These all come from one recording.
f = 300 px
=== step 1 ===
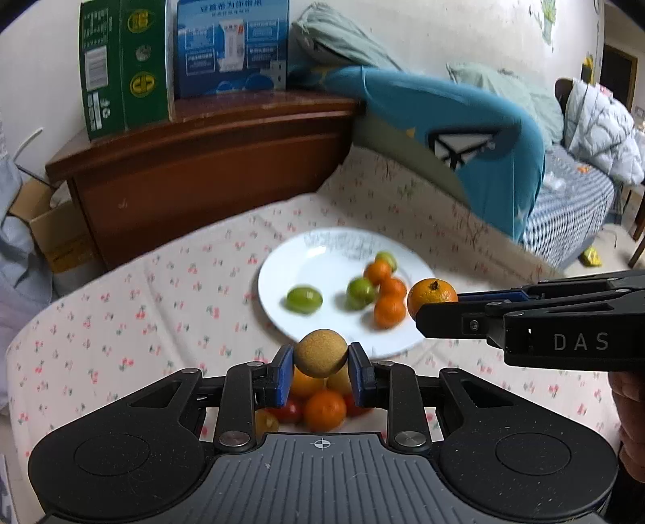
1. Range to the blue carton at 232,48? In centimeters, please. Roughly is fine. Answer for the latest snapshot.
46
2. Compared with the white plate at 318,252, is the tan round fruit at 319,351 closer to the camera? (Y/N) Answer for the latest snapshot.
Y.
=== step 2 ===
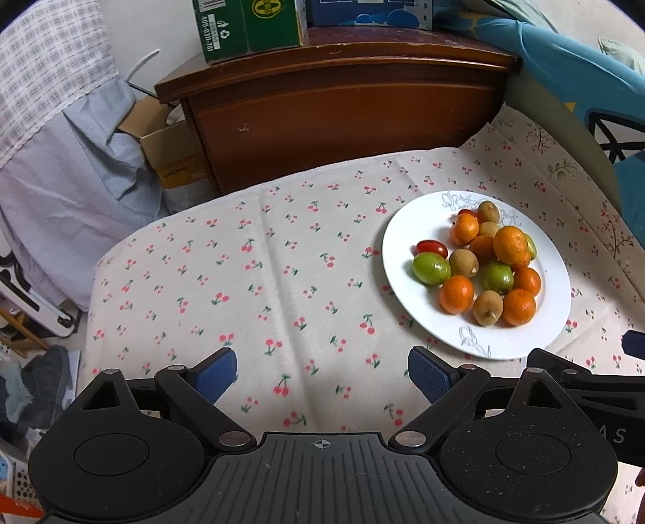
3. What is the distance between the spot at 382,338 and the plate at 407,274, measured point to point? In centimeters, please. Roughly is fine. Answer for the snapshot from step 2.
6
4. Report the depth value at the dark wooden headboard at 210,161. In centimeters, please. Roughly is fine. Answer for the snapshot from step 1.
38
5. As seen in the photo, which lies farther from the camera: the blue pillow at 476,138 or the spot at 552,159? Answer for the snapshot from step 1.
spot at 552,159
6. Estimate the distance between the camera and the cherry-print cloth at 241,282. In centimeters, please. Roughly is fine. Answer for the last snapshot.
28
